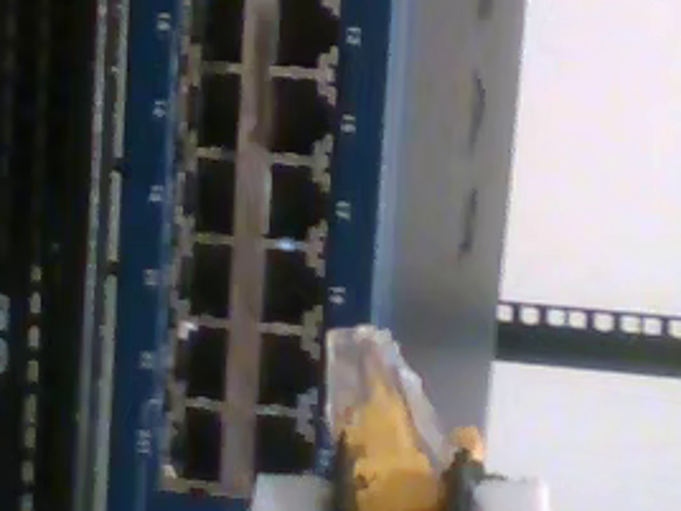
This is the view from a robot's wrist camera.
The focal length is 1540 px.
For this image, determine the depth of the spot at (573, 237). Answer: Estimated at 89.2 inches.
Is the camera closer to the spot at (202, 301) than to the spot at (590, 156)? Return a boolean. Answer: True
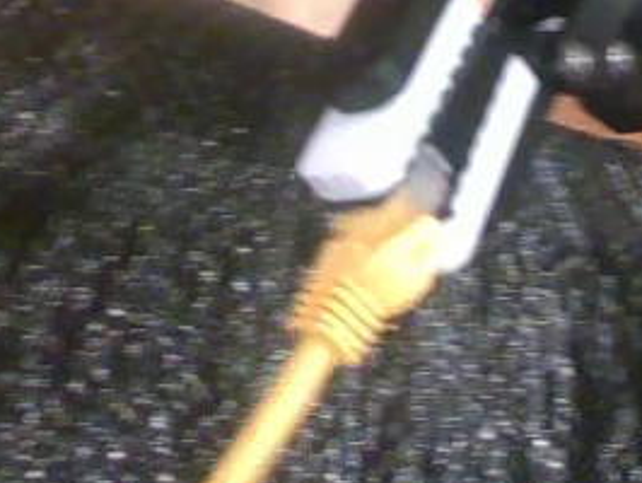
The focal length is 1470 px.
For this image, determine the depth of the spot at (56, 307). Answer: Estimated at 21.4 inches.
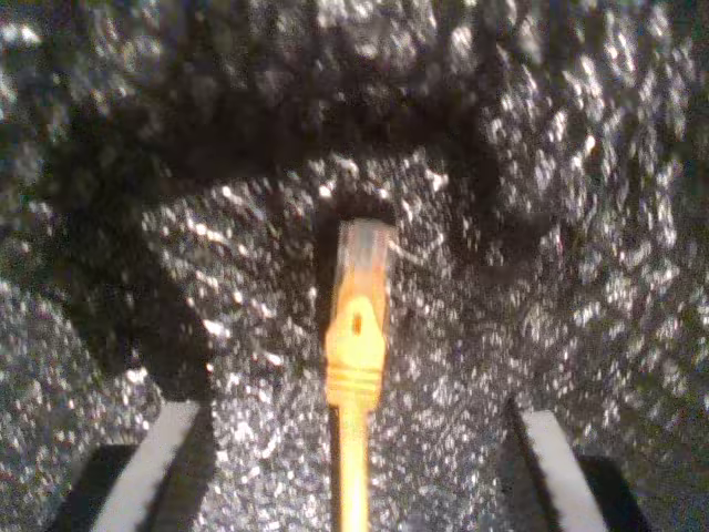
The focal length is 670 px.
For this image, determine the depth of the spot at (479, 317). Answer: Estimated at 6.1 inches.
